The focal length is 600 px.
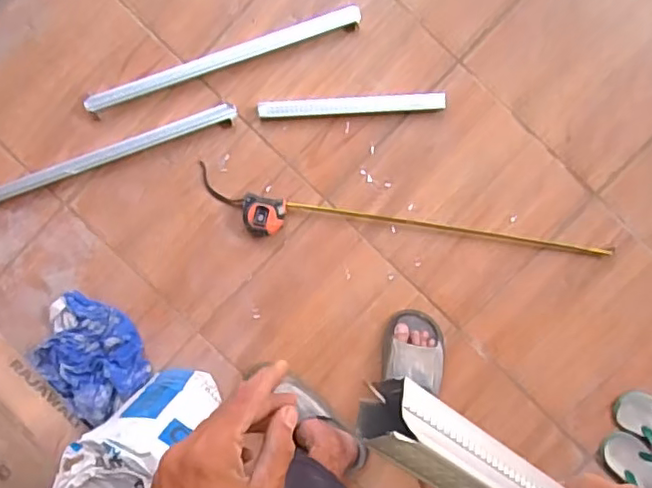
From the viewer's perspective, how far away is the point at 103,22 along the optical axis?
126.1cm

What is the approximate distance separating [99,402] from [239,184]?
0.55 meters

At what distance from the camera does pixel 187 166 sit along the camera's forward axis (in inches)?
50.68

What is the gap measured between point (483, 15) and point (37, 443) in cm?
126.9

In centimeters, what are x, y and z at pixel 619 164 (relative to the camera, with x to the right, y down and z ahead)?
(60.3, -16.3, 124.3)

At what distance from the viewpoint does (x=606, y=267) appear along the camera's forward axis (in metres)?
1.25

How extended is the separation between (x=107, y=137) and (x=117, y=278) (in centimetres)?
30.5

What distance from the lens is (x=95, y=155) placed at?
127.4 cm

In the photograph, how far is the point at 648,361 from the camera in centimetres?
125.8

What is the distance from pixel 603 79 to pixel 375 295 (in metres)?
0.64

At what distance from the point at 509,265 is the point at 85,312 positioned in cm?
92.0

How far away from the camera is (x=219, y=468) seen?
349 mm

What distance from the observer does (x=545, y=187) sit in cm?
126.1

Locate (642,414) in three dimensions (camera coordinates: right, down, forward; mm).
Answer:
(666, 359, 1273)

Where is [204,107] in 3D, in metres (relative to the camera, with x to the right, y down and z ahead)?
(-0.254, -0.285, 1.262)

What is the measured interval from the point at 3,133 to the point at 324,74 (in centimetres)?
69.1

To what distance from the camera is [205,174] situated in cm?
128.6

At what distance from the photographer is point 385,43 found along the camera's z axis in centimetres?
124.3
